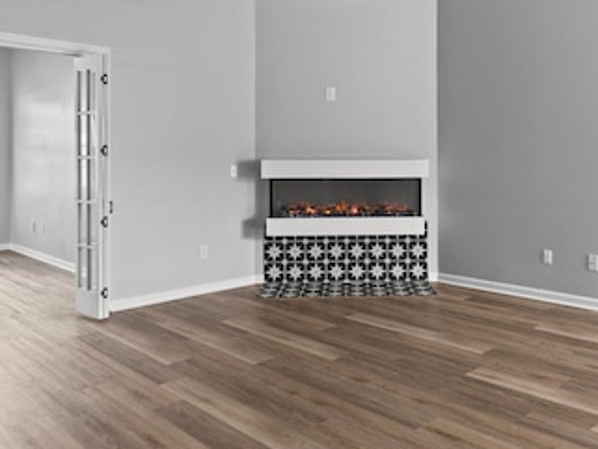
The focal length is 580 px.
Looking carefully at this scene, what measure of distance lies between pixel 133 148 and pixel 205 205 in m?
0.87

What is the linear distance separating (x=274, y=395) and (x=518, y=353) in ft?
5.13

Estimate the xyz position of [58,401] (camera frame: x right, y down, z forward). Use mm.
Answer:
(-1200, 888, 3330)

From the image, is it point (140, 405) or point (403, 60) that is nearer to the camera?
point (140, 405)

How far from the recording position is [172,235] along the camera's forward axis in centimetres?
544

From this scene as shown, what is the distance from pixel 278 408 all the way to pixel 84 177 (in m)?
2.89

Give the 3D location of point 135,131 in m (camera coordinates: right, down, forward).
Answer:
(-1.35, -0.81, 5.11)

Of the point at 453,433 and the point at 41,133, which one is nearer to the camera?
the point at 453,433

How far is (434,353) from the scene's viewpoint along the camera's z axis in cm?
370

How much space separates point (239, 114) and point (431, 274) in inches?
97.8

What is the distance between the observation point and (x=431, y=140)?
18.4 ft

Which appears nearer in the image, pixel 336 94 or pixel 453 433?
pixel 453 433

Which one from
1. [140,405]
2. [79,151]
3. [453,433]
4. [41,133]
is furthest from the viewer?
[41,133]

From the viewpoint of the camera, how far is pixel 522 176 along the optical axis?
193 inches

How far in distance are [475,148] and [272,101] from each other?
2.07 meters

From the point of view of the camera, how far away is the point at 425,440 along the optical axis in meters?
2.61

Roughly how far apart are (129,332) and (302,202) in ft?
6.92

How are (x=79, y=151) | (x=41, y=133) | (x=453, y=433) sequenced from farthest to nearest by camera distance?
(x=41, y=133) > (x=79, y=151) > (x=453, y=433)

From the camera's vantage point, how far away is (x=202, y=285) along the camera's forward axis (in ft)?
18.5

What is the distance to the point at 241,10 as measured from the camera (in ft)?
18.6

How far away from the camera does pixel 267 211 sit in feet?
19.5

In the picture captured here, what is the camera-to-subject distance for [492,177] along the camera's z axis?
202 inches

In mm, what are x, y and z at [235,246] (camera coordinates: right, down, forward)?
(-581, 196, 5885)
